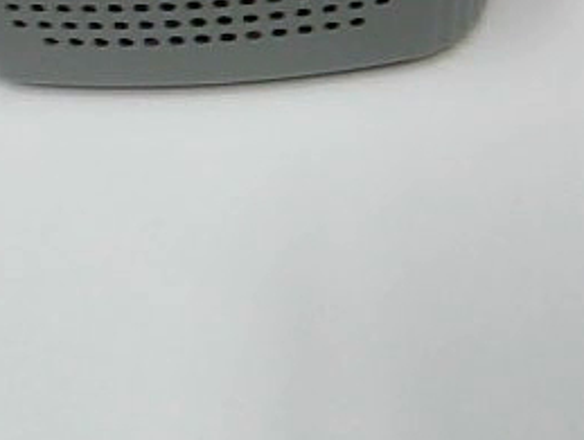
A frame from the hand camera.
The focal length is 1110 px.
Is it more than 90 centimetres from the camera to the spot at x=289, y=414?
Nope.
